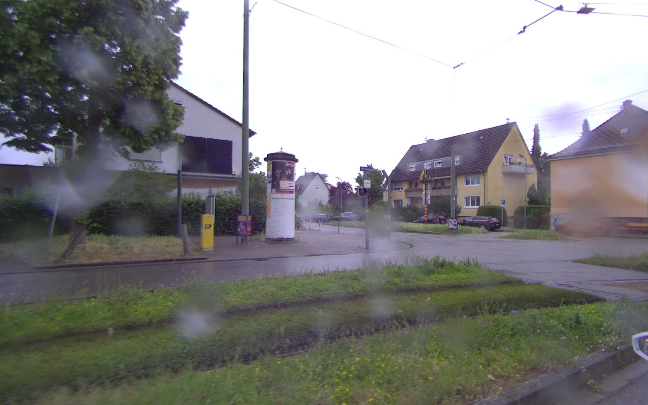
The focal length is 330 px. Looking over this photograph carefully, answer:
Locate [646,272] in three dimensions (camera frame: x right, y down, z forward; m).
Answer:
(7.94, 1.60, 8.24)

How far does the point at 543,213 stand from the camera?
105 feet

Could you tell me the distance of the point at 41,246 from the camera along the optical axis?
1074 cm

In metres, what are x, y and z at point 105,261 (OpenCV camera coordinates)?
(-6.23, 1.54, 9.39)

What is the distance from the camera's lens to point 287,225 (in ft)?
51.3

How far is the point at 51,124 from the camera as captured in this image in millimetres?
14059

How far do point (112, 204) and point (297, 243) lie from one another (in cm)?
914

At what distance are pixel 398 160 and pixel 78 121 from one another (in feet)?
172

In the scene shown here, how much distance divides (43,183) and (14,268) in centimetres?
993

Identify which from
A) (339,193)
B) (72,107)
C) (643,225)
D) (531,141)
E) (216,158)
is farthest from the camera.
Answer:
(531,141)

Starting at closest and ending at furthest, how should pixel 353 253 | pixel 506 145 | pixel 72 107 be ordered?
pixel 353 253 < pixel 72 107 < pixel 506 145

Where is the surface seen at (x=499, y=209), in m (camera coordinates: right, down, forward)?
(19.82, 0.48, 38.06)

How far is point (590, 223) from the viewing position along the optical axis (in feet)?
85.1

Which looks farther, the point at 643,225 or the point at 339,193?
the point at 339,193

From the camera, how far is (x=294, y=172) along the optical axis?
1616 cm

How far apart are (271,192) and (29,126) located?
29.5 feet

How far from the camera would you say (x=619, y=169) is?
28015 mm

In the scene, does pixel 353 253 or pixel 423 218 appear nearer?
pixel 353 253

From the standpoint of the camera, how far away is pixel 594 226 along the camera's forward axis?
2585 centimetres

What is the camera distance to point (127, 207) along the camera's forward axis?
16.2 metres

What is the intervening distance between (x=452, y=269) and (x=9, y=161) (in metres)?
21.4

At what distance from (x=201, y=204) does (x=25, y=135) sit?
7.76 m
